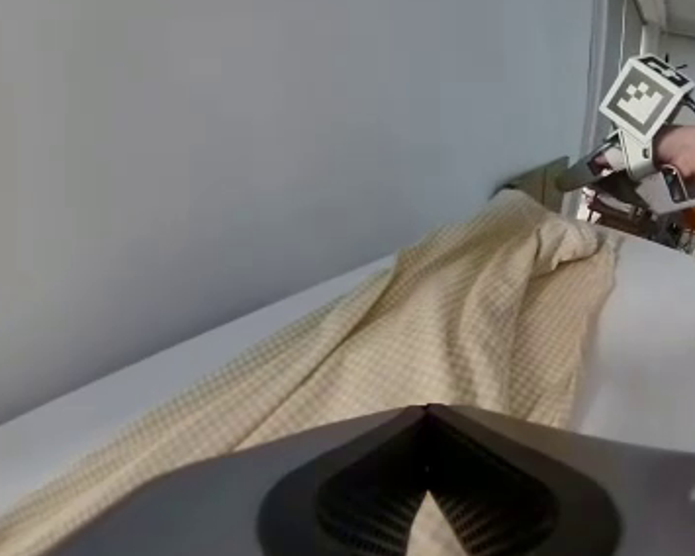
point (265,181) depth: 13.6 in.
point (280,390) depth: 8.2 in.
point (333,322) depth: 10.4 in.
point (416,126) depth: 17.3 in.
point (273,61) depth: 11.5 in.
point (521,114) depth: 23.8 in.
